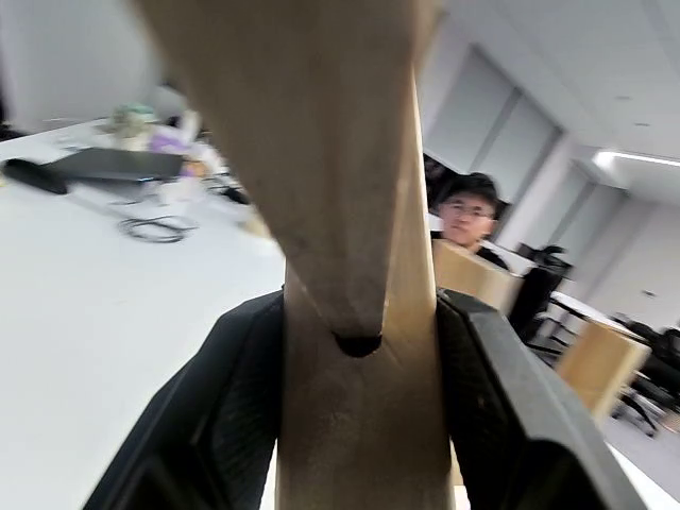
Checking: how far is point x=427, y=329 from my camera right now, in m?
Somewhere near 0.079 metres.
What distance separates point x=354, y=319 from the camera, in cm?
7.0 centimetres, roughly.
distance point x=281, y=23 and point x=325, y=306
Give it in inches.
Around 1.8 inches.
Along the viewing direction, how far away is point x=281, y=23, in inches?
It's about 1.4 inches away.
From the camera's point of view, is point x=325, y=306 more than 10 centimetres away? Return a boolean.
false
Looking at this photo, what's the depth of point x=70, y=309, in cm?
About 33.4 centimetres from the camera.
